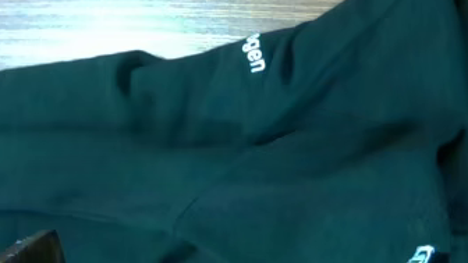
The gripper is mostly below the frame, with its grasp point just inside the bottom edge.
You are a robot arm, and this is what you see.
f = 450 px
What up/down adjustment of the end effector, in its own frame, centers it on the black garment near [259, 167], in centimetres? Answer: The TCP, moving up or down in gripper coordinates to center on the black garment near [259, 167], needs to go 8.0 centimetres down.
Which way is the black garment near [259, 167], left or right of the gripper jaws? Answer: With respect to the fingers, the black garment near [259, 167] is located on the left.
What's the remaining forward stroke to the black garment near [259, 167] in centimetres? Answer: Depth-wise, along the approach, the black garment near [259, 167] lies in front of the fingers by 14.9 centimetres.
